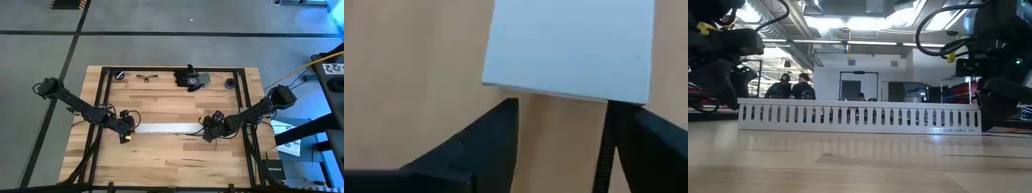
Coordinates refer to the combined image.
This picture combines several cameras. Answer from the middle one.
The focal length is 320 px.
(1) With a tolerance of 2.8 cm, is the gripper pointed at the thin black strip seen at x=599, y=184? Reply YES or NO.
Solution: NO
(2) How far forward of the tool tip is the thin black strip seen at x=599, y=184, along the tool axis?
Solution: 14 mm
